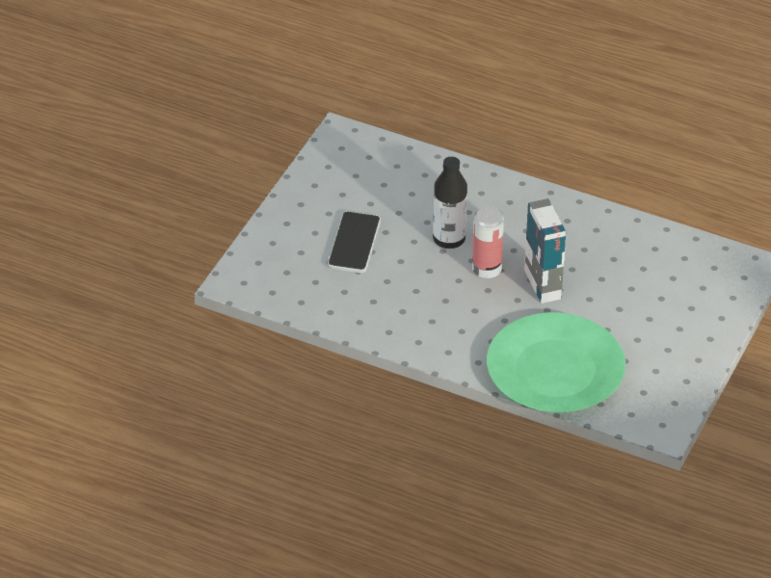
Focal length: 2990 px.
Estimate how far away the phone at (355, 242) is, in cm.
550.8
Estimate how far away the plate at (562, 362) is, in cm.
521.6
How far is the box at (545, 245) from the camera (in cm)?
546.2
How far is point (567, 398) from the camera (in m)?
5.146
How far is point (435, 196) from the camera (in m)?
5.356
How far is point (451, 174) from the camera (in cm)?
531.6
